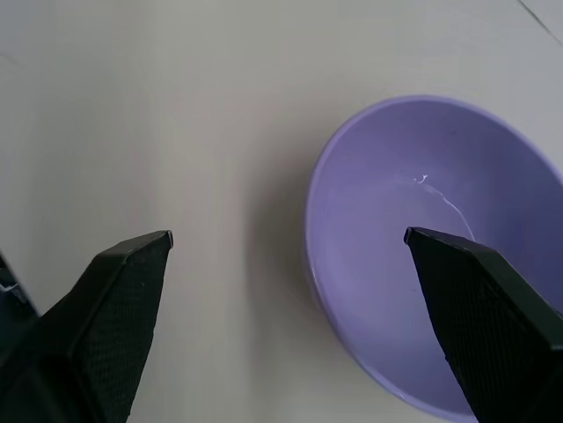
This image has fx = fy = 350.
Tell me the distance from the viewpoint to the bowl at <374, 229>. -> The depth is 18.6 cm.
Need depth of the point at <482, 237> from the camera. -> Depth: 19.2 cm.
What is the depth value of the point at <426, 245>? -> The camera is 9.3 cm from the point at <426, 245>.
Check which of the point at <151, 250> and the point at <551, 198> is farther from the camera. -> The point at <551, 198> is farther.
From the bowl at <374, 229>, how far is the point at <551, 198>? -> About 8.5 cm apart.
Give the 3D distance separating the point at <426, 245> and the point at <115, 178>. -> 14.9 cm or so.
